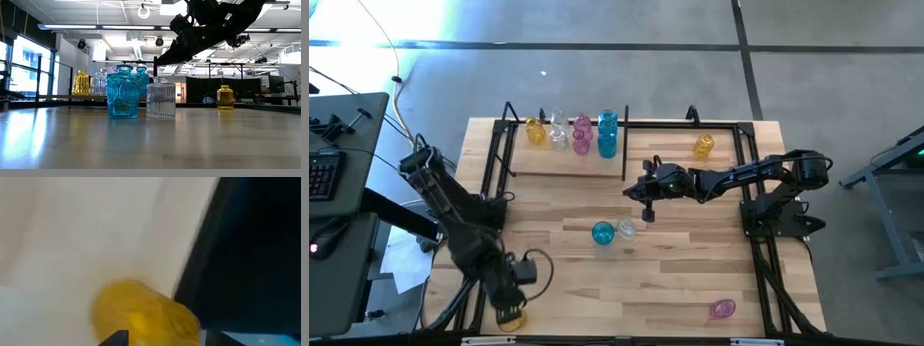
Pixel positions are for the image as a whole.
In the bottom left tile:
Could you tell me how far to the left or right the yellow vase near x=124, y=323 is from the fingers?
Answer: 25 mm left.
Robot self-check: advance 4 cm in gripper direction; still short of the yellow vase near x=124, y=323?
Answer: Yes.
